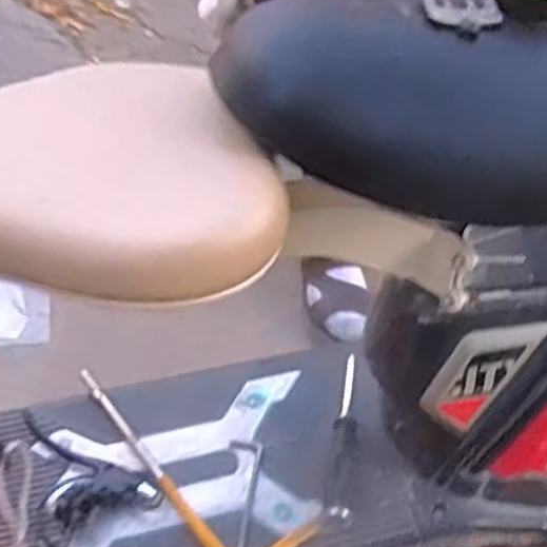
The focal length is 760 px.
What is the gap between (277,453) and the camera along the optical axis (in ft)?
2.319

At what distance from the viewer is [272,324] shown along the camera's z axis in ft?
4.374

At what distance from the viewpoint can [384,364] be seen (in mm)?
668

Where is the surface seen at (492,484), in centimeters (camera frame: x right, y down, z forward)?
(20.1, 19.4, 65.8)

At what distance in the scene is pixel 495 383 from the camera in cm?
60.3

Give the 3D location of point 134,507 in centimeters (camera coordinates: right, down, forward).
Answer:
(-12.3, 20.9, 66.8)

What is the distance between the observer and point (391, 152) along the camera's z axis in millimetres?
448

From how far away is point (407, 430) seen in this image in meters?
0.693

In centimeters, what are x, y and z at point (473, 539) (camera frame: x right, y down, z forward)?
(18.1, 24.1, 64.3)

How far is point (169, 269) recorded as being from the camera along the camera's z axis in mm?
425

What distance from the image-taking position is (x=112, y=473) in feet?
2.214

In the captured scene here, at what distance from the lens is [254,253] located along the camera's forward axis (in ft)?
1.455
